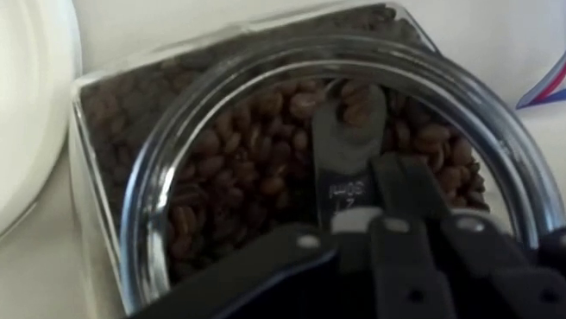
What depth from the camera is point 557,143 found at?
0.426 meters

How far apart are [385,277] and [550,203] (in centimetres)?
10.6

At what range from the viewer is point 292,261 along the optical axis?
11.6 centimetres

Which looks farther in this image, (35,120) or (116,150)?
(35,120)

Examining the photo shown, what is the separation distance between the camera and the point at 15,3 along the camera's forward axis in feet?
0.834

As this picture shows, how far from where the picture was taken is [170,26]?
0.288 m

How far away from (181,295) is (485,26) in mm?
294

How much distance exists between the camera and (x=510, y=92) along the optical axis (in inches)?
15.06

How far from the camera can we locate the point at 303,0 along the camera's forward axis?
0.305m

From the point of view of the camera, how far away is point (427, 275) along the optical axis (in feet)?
0.343

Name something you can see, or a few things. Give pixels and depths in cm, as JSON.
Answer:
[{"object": "silver ladle", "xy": [348, 144], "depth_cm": 20.4}]

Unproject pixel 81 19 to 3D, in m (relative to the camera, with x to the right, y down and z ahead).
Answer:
(-0.087, -0.061, 0.272)

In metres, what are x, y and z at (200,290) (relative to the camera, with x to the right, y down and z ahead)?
(-0.014, 0.022, 0.107)

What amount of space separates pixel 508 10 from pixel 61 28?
23.8 cm

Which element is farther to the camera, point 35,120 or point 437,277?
point 35,120

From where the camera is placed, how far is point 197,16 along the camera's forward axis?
0.290 metres

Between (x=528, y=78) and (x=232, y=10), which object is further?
(x=528, y=78)

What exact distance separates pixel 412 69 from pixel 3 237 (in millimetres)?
222
